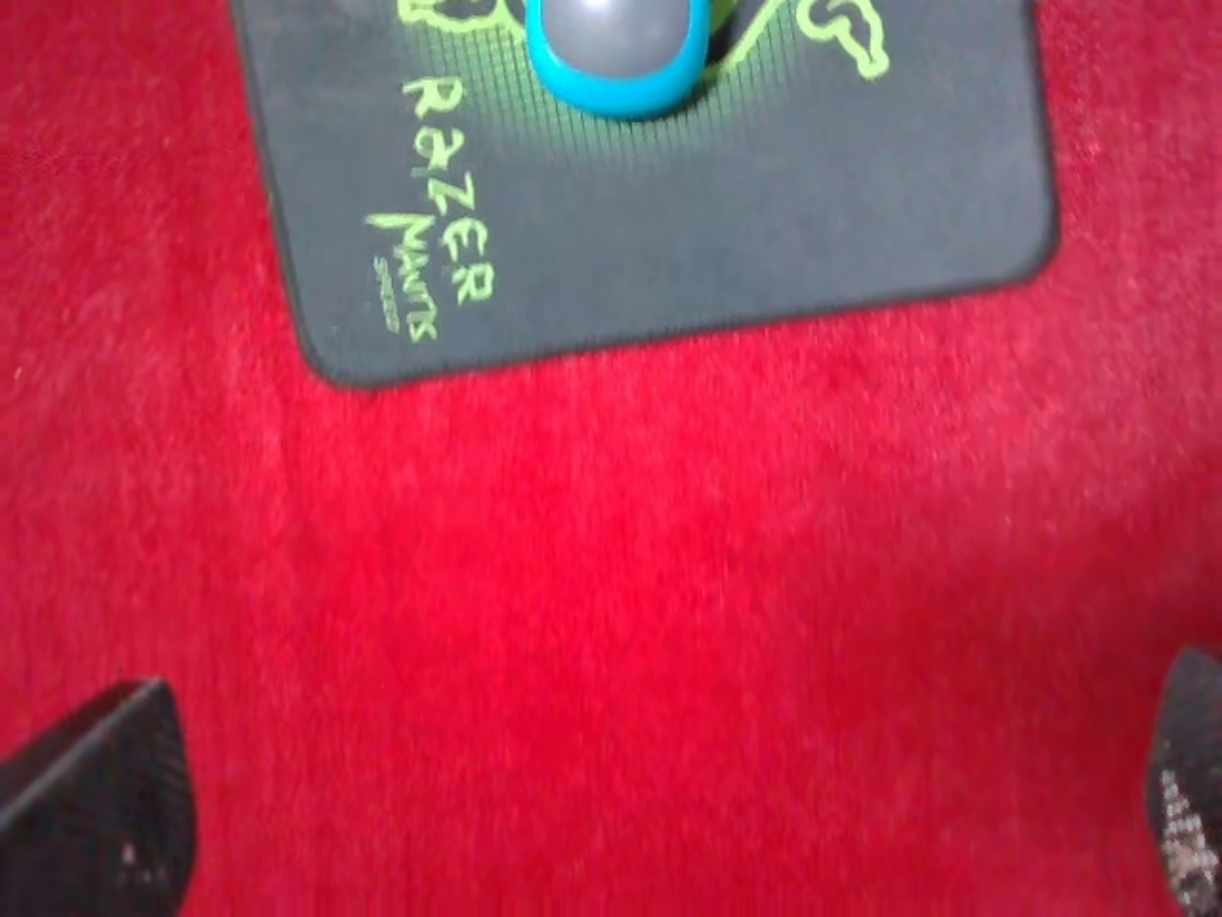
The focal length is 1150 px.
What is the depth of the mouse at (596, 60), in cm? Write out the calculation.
True span ≈ 5.1 cm
Opposite edges: (531, 60), (703, 60)
Span in pixels = 703 - 531 = 172 px
Depth = focal length × true span / span in pixels = 1150 × 5.1 / 172 = 34.1 cm
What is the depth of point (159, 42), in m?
0.372
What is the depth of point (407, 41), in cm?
36.7
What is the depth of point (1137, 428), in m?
0.376
